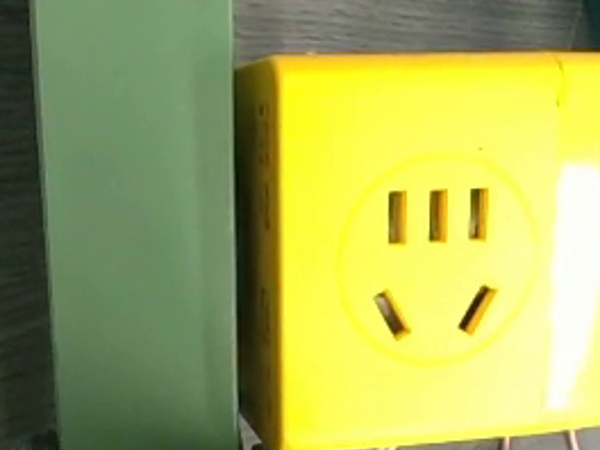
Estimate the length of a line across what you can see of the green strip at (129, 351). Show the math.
Real size ≈ 2.5 cm
Opposite edges: (55, 354), (233, 349)
Apparent size = √((233 − 55)² + (354 − 349)²) = 178 px
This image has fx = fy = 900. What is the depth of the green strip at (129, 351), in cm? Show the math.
Depth = focal length × real size / apparent size = 900 × 2.5 / 178 = 12.6 cm
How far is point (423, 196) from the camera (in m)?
0.126
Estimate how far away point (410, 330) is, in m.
0.126
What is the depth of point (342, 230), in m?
0.123
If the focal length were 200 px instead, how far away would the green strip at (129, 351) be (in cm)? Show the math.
Depth = focal length × real size / apparent size = 200 × 2.5 / 178 = 2.8 cm
